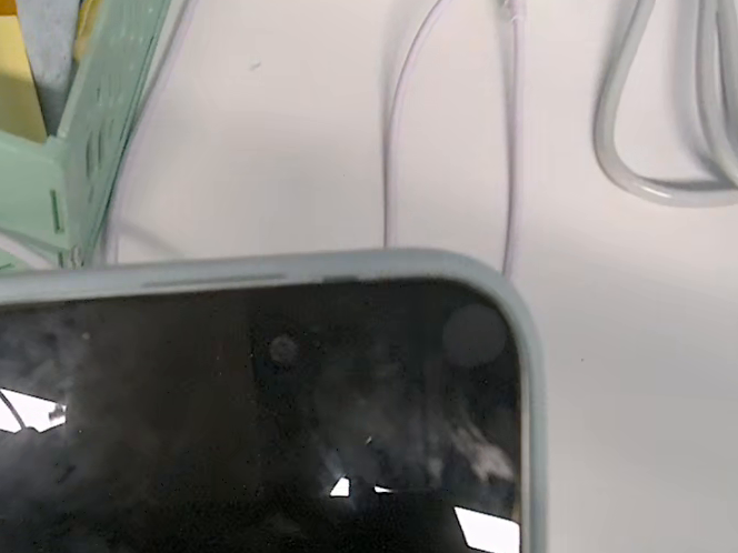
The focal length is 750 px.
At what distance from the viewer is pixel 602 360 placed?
30.6 cm

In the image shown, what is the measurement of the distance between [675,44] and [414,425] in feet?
1.098

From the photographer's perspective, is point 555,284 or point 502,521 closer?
point 502,521

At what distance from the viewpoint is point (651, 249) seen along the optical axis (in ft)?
1.090

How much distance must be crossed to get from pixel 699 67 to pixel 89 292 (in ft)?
1.143

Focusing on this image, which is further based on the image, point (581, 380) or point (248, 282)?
point (581, 380)

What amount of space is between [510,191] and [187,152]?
13.1 centimetres

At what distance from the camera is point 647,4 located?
0.364 meters

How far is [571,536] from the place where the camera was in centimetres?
27.6

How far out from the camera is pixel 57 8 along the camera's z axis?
0.802 ft

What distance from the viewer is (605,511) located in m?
0.284

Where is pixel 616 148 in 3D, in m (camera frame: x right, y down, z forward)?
(0.101, -0.049, 0.343)

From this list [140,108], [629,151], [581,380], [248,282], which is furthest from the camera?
[629,151]

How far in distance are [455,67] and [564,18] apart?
2.45 inches

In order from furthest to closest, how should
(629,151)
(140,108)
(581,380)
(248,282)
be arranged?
(629,151) → (581,380) → (140,108) → (248,282)

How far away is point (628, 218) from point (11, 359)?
0.966ft

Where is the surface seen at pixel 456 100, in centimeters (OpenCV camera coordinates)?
(3.3, -6.7, 32.4)

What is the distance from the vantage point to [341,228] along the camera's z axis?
0.287 meters

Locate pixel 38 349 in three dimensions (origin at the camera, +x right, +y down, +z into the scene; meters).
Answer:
(-0.038, 0.008, 0.079)

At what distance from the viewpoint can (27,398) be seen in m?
0.079

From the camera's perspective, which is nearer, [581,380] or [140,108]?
[140,108]

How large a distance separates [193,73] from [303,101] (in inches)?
1.75

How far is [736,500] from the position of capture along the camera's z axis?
304mm
